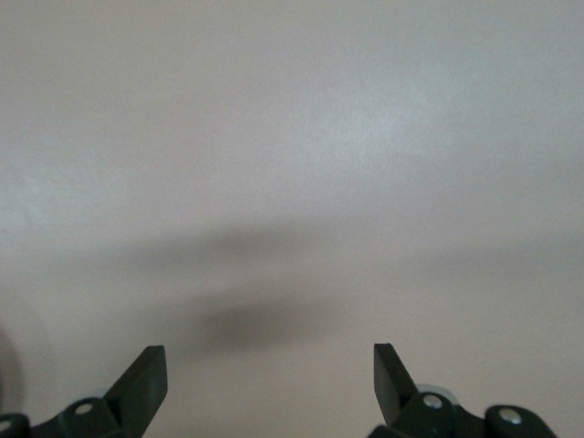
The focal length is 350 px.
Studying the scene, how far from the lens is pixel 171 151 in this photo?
0.319m

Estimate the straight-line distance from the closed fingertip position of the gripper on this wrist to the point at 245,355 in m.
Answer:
0.193

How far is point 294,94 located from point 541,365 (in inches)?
13.48

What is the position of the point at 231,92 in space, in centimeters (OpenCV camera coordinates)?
(-5.6, -11.3, 31.1)

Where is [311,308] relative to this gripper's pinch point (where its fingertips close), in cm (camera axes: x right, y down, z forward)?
(2.7, 2.3, 16.9)

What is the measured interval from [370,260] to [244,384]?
173 mm

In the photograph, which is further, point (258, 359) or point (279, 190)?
point (258, 359)

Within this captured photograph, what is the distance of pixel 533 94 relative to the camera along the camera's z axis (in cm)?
30.3

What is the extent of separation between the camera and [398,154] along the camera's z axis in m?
0.313

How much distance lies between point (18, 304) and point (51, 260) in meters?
0.057

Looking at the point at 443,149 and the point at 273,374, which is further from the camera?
the point at 273,374

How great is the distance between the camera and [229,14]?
0.994ft

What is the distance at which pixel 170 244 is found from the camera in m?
0.329

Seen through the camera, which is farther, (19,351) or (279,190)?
(19,351)

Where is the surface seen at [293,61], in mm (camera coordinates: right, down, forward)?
(-1, -138, 306)

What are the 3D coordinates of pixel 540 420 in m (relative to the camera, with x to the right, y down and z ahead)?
(0.067, 0.055, 0.096)

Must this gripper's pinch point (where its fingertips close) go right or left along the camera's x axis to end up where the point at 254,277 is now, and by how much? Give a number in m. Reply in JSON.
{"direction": "left", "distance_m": 0.027}

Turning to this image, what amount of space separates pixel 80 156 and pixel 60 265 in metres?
0.106

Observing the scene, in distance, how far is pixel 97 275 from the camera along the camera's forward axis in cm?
33.5

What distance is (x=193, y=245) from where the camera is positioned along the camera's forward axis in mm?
329

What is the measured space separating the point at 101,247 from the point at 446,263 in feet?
1.058

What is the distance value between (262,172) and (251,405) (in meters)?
0.228

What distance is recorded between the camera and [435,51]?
0.301 meters

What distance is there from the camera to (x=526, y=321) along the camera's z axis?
1.074 feet

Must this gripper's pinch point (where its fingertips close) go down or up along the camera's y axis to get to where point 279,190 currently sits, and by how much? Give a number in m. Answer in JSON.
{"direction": "up", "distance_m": 0.087}
